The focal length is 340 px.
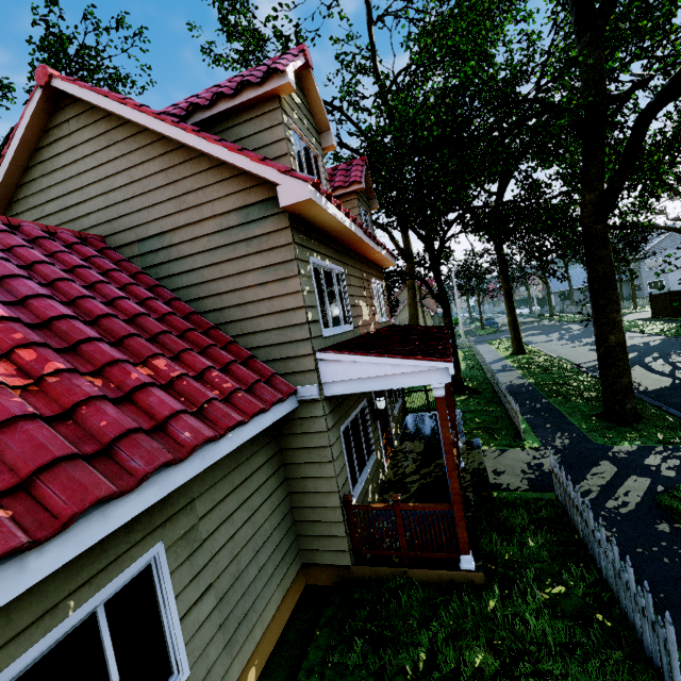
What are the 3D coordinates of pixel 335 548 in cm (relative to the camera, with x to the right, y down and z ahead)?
(-8, 340, 557)

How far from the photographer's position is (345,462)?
5.90 meters

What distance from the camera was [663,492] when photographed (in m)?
6.71

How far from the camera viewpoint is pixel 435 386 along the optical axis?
16.0ft

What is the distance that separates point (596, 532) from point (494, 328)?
1907 inches

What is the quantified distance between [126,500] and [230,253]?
13.2ft

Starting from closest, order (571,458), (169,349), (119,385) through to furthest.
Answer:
(119,385), (169,349), (571,458)

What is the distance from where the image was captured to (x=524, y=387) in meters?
15.7

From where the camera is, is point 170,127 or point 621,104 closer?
point 170,127

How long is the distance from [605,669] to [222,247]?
290 inches

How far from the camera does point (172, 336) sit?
15.3ft

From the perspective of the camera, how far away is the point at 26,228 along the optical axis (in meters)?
5.10

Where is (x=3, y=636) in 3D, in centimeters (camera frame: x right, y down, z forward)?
(-214, 189, 217)

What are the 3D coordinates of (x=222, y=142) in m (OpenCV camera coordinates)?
(-1.82, -3.08, 5.28)

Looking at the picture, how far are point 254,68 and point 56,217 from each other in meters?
4.76

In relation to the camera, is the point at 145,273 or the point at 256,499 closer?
the point at 256,499

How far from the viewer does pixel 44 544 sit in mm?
2047

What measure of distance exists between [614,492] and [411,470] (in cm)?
412

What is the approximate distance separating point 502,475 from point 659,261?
195 ft

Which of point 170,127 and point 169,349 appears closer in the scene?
point 169,349

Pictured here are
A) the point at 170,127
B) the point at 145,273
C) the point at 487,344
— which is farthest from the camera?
the point at 487,344

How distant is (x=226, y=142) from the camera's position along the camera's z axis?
5285mm

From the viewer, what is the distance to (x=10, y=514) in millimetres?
2033
